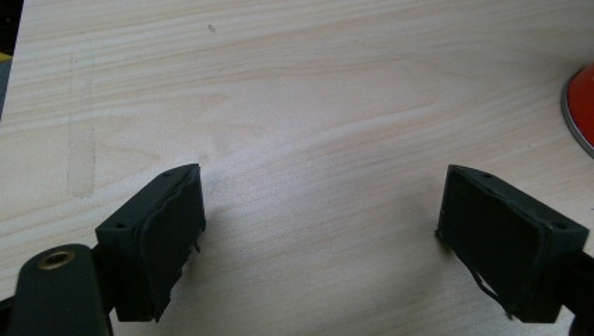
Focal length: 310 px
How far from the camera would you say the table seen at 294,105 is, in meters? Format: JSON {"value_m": 0.128}
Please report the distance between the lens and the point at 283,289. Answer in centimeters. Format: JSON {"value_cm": 9.4}
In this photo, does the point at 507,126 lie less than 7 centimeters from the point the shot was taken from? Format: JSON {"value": false}
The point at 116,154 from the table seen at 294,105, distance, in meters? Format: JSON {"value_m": 0.072}
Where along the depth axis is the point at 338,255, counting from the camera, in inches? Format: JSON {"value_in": 3.9}
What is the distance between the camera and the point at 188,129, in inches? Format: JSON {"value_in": 4.8}
